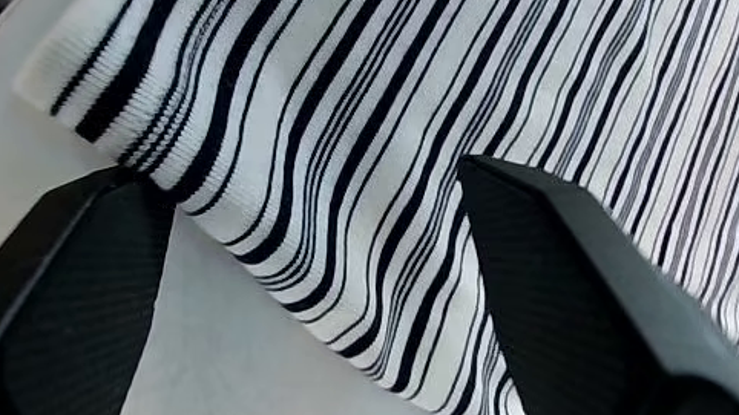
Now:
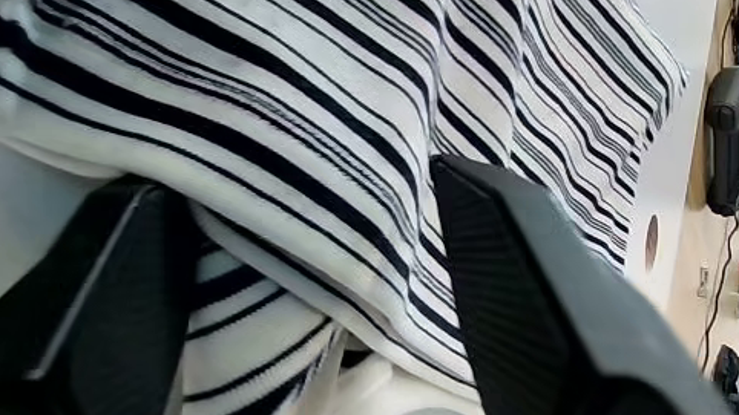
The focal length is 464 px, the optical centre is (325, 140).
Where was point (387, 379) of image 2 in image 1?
out of view
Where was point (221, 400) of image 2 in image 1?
out of view
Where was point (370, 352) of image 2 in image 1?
out of view
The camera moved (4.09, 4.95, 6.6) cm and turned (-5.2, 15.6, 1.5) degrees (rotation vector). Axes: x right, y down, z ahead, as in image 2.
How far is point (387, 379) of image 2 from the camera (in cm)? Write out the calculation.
In image 1: out of view, so can't triangulate
Depth by eye ≈ 11.7 cm
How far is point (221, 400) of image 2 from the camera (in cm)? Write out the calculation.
In image 1: out of view, so can't triangulate
Depth by eye ≈ 8.6 cm
